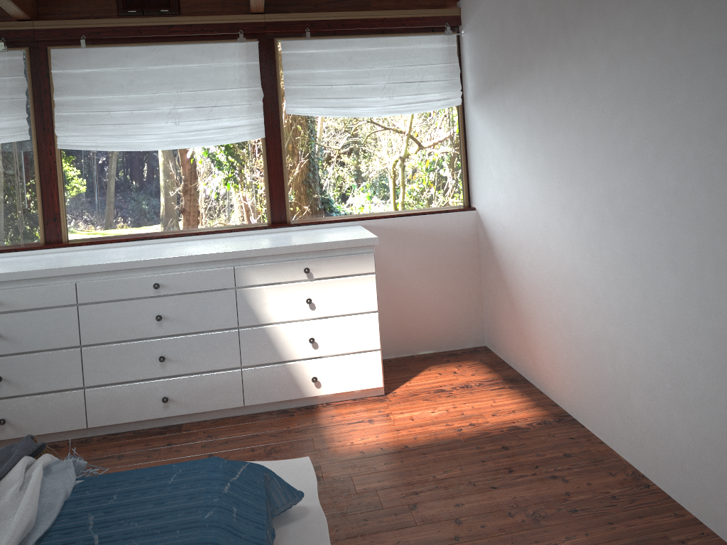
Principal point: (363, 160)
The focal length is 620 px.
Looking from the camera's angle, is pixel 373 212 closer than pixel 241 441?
No

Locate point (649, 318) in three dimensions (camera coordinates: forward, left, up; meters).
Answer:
(2.35, -1.09, -0.60)

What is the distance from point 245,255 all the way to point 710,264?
2146 mm

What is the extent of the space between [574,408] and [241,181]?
230 cm

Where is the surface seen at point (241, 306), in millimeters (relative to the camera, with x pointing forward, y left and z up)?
(3247, 642, -770)

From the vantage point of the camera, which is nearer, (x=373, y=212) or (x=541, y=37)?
(x=541, y=37)

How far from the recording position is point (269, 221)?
3959 mm

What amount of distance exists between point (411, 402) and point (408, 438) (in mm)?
406

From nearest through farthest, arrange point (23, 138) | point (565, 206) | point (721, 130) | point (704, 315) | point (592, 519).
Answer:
point (721, 130) → point (704, 315) → point (592, 519) → point (565, 206) → point (23, 138)

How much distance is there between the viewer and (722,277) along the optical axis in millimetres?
1967

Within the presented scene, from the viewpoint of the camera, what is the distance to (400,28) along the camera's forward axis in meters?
4.09

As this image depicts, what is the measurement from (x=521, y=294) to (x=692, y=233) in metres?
1.52

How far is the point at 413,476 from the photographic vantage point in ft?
8.42

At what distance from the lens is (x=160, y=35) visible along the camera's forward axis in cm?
380

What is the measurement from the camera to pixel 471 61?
401 centimetres

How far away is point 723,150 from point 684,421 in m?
0.99

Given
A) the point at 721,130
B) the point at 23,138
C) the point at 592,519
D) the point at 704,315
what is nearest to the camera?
the point at 721,130

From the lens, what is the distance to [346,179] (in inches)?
160

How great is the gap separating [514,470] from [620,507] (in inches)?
17.2

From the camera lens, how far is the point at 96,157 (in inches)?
149

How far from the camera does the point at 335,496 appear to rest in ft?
8.07

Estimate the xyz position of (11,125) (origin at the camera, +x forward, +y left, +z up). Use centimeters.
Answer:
(361, 205, 20)

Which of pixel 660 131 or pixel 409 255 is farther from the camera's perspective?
pixel 409 255
